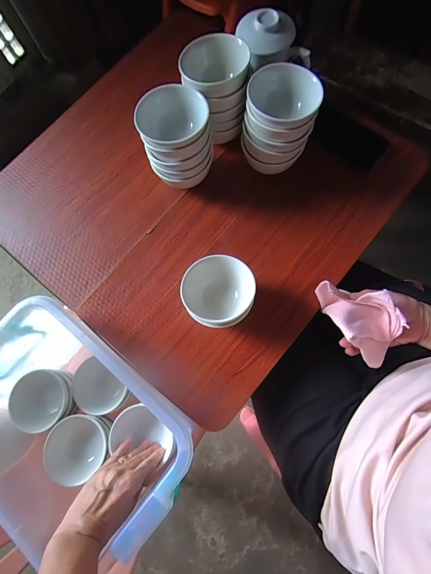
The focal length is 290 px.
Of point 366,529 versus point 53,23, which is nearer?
point 366,529

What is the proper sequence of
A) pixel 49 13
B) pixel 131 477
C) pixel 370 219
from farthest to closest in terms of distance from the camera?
pixel 49 13 > pixel 370 219 > pixel 131 477

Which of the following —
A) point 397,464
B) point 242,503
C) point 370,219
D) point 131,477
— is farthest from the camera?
point 242,503

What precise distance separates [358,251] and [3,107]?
1.424m

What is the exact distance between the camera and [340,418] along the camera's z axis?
1.352ft

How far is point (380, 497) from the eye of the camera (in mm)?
316

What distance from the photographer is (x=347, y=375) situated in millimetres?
446

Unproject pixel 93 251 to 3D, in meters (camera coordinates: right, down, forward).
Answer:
(-0.200, -0.056, 0.485)

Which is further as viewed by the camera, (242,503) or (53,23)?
(53,23)

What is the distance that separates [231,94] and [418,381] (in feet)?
1.491

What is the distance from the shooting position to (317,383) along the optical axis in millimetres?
451

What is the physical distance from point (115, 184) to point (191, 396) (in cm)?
37.5

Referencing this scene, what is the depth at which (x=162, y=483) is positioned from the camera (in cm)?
33.5

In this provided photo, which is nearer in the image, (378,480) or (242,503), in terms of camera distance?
(378,480)

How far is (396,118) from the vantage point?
558 mm

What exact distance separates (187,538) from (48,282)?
2.716 ft

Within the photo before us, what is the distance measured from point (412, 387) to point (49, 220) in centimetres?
59.8

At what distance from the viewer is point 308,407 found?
1.417 feet

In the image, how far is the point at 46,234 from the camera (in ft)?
1.618

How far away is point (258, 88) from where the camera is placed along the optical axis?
16.09 inches

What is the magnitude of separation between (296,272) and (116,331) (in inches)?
11.59

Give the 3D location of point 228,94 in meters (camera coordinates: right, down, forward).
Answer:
(0.017, -0.259, 0.410)

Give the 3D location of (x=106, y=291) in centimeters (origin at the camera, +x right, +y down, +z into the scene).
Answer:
(-17.4, 0.8, 46.6)
